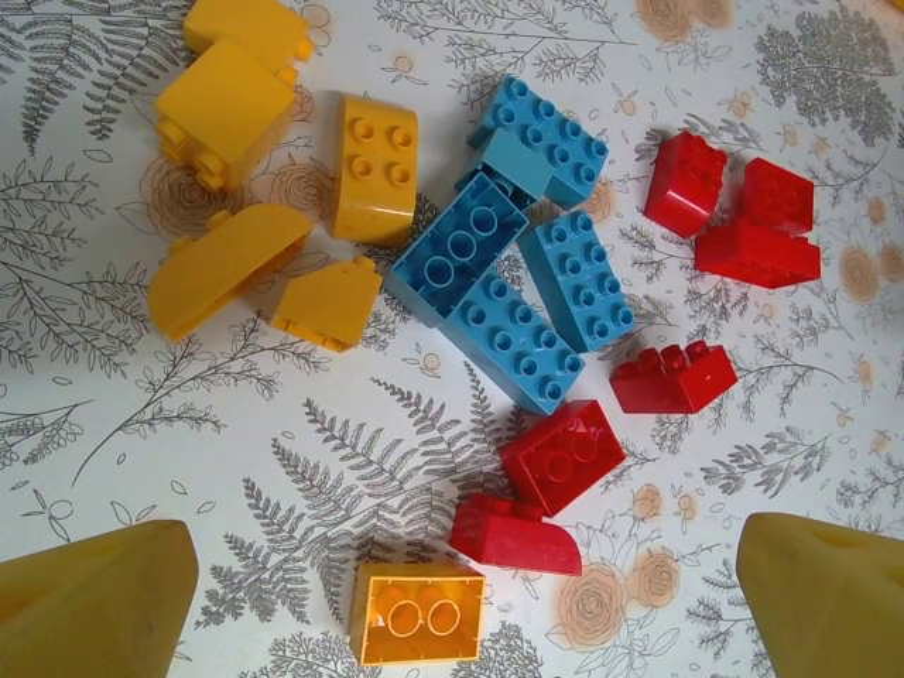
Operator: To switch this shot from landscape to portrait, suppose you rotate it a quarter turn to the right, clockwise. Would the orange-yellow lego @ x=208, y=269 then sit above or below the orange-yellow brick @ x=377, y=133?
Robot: above
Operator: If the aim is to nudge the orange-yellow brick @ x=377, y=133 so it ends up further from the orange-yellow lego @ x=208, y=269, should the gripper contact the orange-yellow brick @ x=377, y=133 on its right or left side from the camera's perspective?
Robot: left
